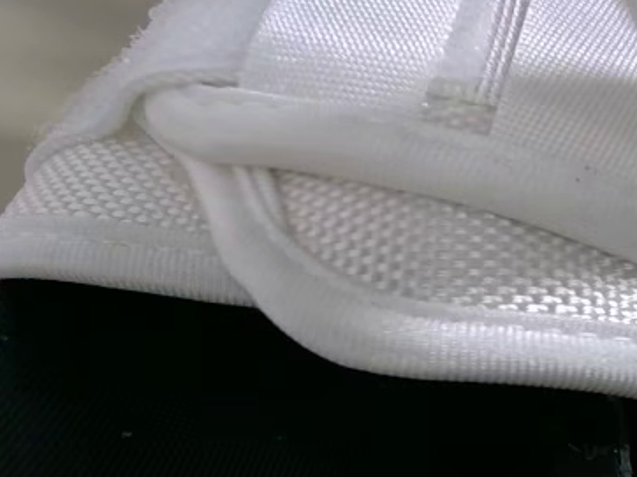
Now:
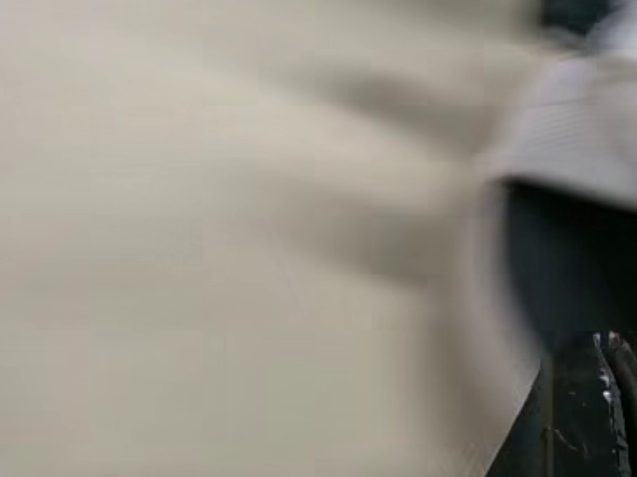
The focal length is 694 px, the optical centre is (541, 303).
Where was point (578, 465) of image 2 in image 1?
on the gripper
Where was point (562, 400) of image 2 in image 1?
on the gripper
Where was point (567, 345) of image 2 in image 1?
on the gripper
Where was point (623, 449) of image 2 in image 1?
on the gripper
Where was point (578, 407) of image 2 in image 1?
on the gripper
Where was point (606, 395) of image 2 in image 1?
on the gripper
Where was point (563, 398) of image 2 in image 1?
on the gripper
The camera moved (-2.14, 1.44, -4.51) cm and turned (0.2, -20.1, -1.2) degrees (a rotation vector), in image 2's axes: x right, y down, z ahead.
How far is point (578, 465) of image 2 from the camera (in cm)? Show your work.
In image 1: it moves with the camera, so can't triangulate
Estimated depth ≈ 6.3 cm
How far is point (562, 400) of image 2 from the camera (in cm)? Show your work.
In image 1: it moves with the camera, so can't triangulate
Estimated depth ≈ 7.1 cm
